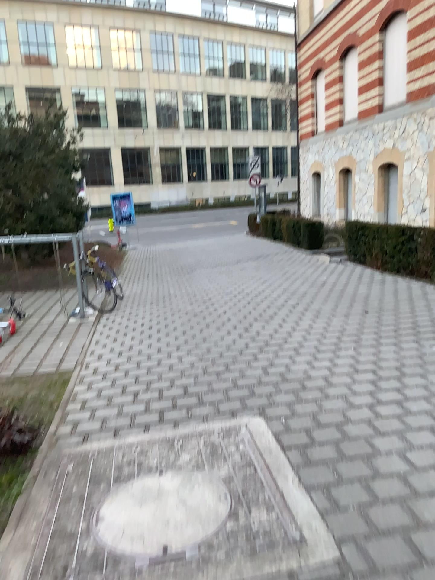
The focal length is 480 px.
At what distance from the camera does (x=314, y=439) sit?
2.85 metres

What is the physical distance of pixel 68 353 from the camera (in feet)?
16.0

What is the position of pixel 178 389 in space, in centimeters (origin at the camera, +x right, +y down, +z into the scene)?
(-30, 84, 380)

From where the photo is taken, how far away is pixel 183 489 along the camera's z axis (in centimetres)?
245

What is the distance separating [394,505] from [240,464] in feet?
2.65

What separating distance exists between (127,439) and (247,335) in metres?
2.17

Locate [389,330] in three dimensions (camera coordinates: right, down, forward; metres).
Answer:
(1.69, 0.46, 4.70)

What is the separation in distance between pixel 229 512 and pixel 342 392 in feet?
5.03

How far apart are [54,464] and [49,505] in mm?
425

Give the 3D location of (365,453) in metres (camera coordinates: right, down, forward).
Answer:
(0.82, 0.93, 2.65)

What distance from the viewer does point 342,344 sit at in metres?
4.47

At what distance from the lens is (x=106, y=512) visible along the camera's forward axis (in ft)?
7.61

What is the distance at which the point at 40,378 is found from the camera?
4191 millimetres

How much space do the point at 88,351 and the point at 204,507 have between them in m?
2.96

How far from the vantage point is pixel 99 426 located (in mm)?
3293

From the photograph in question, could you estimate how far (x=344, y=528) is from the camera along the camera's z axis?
6.80 ft

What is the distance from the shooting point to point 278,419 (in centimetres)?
315
